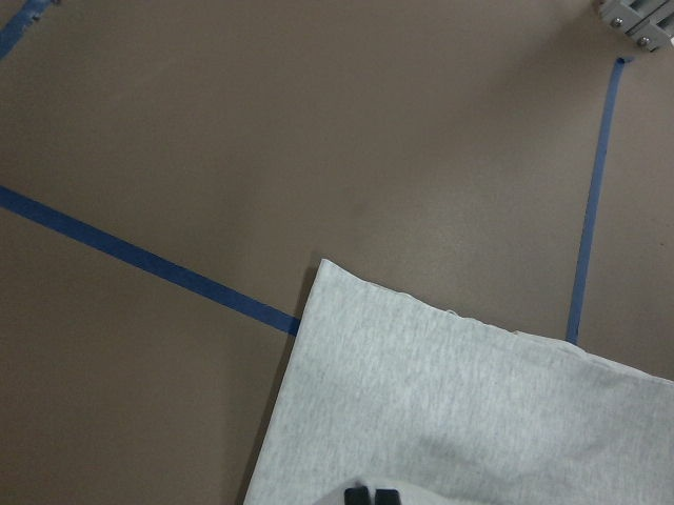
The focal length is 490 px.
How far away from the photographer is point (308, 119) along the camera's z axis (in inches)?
12.68

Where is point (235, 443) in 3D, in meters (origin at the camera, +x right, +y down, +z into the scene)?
(-0.053, 0.098, 0.254)

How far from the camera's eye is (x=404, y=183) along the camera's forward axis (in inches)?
13.09

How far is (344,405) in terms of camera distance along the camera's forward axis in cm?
27.7

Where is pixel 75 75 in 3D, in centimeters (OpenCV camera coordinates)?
(-15.0, -10.4, 28.0)

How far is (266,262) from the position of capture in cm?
28.8

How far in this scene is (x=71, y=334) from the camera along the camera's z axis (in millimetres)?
243

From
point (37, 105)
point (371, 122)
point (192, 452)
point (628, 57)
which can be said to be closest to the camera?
point (192, 452)

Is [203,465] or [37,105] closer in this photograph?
[203,465]

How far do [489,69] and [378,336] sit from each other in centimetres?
23.6

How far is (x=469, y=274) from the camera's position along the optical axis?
330 mm

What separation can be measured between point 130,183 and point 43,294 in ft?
0.241

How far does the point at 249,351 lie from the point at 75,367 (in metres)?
0.085

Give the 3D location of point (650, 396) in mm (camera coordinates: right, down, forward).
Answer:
(224, 101, 349)

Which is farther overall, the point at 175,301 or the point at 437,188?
the point at 437,188

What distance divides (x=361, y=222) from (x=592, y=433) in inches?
8.18

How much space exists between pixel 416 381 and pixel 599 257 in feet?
0.612

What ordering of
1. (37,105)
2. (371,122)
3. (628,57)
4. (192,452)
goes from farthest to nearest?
(628,57) → (371,122) → (37,105) → (192,452)

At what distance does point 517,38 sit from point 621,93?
112 millimetres

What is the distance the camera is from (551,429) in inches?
12.39

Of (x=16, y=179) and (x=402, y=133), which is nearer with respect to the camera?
(x=16, y=179)

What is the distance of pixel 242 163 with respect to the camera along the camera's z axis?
0.299 metres

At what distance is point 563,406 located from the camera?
32.3cm
